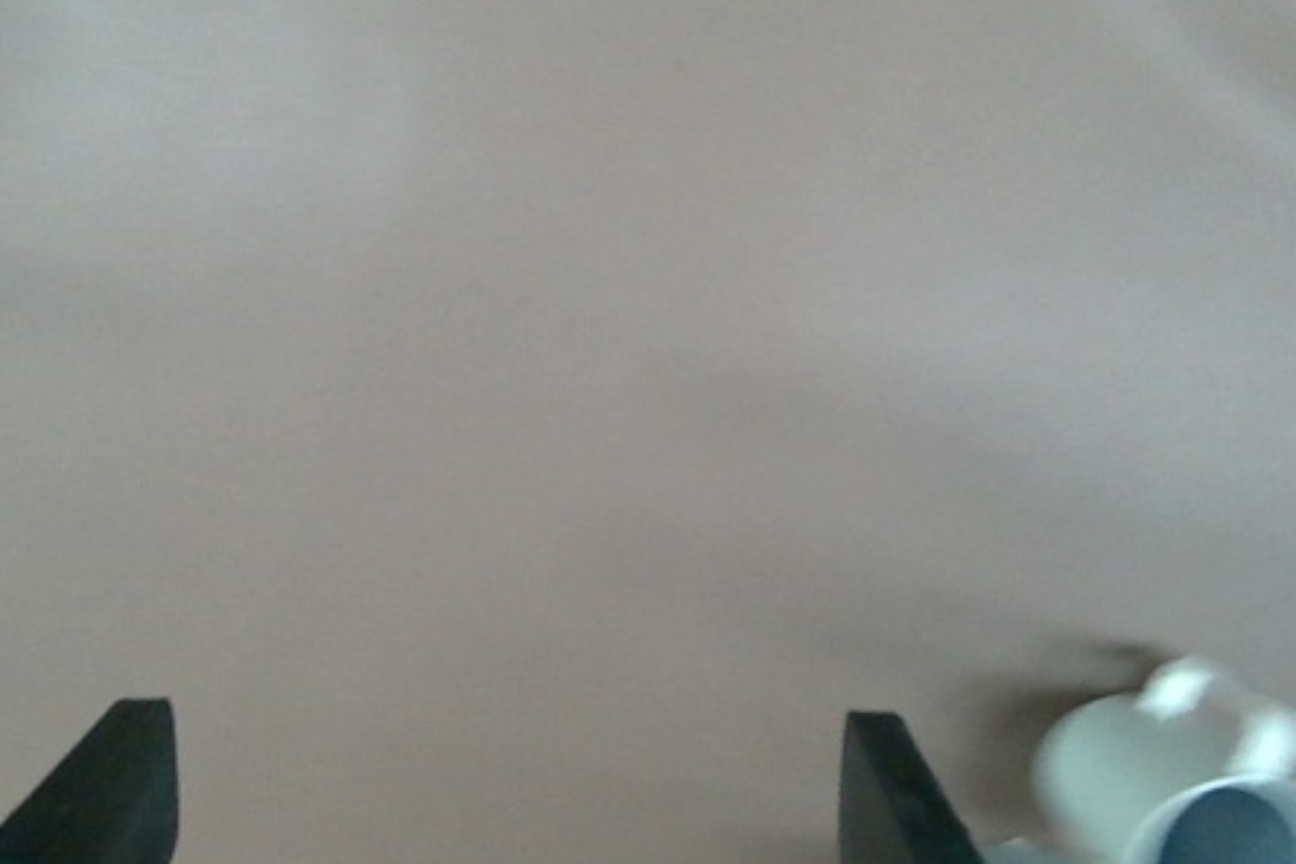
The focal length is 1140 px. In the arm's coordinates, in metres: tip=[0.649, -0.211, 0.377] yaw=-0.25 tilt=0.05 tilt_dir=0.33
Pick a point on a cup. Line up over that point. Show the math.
Cup: pixel (1171, 804)
Going straight down, the gripper lands at: (525, 431)
Error right in the image: about 0.271 m
Error up in the image: about -0.154 m
Image right, in the arm's axes = (cos(yaw), sin(yaw)) = (cos(-0.25), sin(-0.25)) = (0.969, -0.247)
Image up, in the arm's axes = (-sin(yaw), cos(yaw)) = (0.247, 0.969)
Move = error right * image right + error up * image up = 0.271 * (0.969, -0.247) + (-0.154) * (0.247, 0.969) = (0.225, -0.216) m
New position = tip + move = (0.649, -0.211) + (0.225, -0.216) = (0.874, -0.427) m
Distance to move = sqrt(0.225^2 + (-0.216)^2) = 0.312 m
Lined up to begin with (within 0.02 m)? 0.312 >= 0.02, so no
